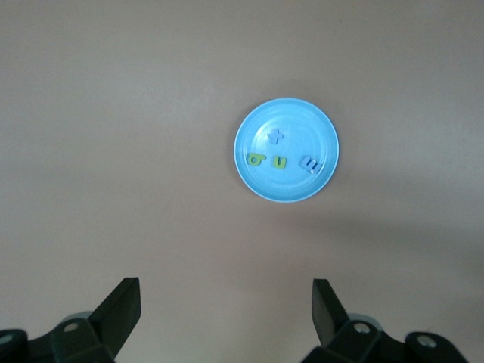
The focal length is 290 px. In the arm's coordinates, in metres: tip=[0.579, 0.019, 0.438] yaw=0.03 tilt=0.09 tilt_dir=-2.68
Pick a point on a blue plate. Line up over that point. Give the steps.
Blue plate: at (286, 149)
Where the gripper would land: (257, 189)
Offset right in the picture ≈ 0.057 m
Offset up in the picture ≈ 0.077 m
Picture right, in the arm's axes = (cos(yaw), sin(yaw)) = (cos(0.03), sin(0.03)) = (1.000, 0.030)
Picture up, in the arm's axes = (-sin(yaw), cos(yaw)) = (-0.030, 1.000)
Move = offset right × picture right + offset up × picture up = 0.057 × (1.000, 0.030) + 0.077 × (-0.030, 1.000) = (0.055, 0.079) m
Target = tip + move = (0.579, 0.019) + (0.055, 0.079) = (0.634, 0.098) m
Length of the move = √(0.055² + 0.079²) = 0.096 m
Lined up already (within 0.02 m)? 0.096 ≥ 0.02, so no
